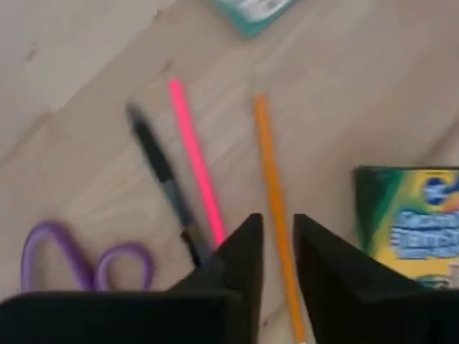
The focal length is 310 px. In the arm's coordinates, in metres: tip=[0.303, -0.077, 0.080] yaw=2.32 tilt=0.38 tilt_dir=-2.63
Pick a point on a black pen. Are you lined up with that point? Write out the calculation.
Black pen: at (192, 235)
Where the gripper would land: (254, 207)
Gap right in the picture ≈ -0.040 m
Gap up in the picture ≈ -0.018 m
Picture right, in the arm's axes = (cos(yaw), sin(yaw)) = (cos(2.32), sin(2.32)) = (-0.681, 0.732)
Picture up, in the arm's axes = (-sin(yaw), cos(yaw)) = (-0.732, -0.681)
Move = gap right × picture right + gap up × picture up = -0.040 × (-0.681, 0.732) + (-0.018) × (-0.732, -0.681) = (0.040, -0.017) m
Goal = tip + move = (0.303, -0.077) + (0.040, -0.017) = (0.343, -0.094) m
Length of the move = √(0.040² + (-0.017)²) = 0.043 m
Lined up (within 0.02 m)? 0.043 ≥ 0.02, so no
